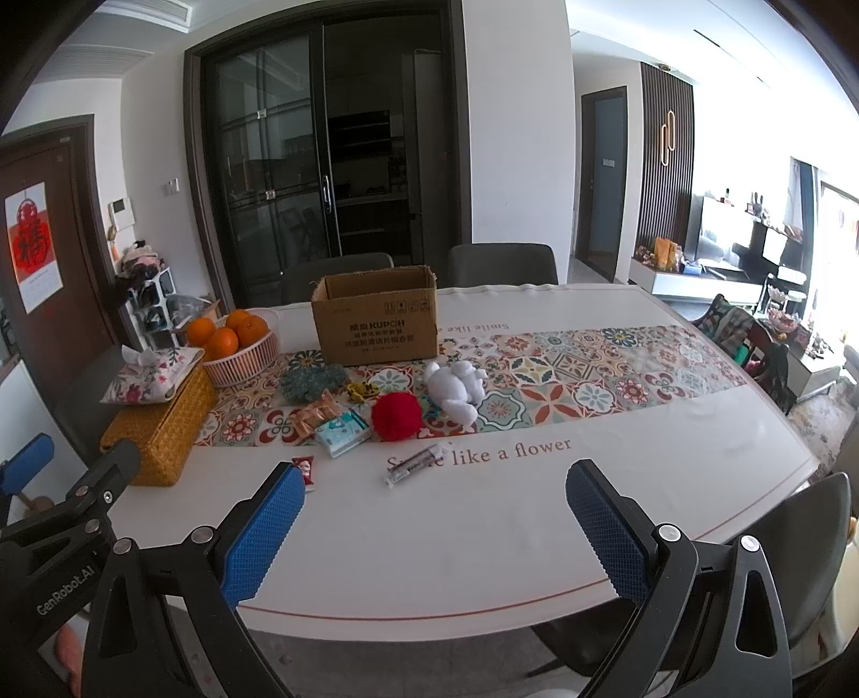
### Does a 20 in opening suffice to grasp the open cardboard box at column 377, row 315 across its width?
yes

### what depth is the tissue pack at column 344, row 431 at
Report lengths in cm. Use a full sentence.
The estimated depth of the tissue pack at column 344, row 431 from the camera is 47 cm.

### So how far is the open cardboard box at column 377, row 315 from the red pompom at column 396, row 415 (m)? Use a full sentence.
The segment joining the open cardboard box at column 377, row 315 and the red pompom at column 396, row 415 has a length of 0.21 m.

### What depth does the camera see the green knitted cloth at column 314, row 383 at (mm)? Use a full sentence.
The camera sees the green knitted cloth at column 314, row 383 at a depth of 576 mm.

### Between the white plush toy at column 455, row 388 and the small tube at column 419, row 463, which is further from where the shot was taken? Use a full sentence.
Between the white plush toy at column 455, row 388 and the small tube at column 419, row 463, the one that lies farther from the camera is the white plush toy.

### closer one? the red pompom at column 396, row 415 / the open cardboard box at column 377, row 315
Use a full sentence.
Between the red pompom at column 396, row 415 and the open cardboard box at column 377, row 315, the one closer to the camera is the red pompom.

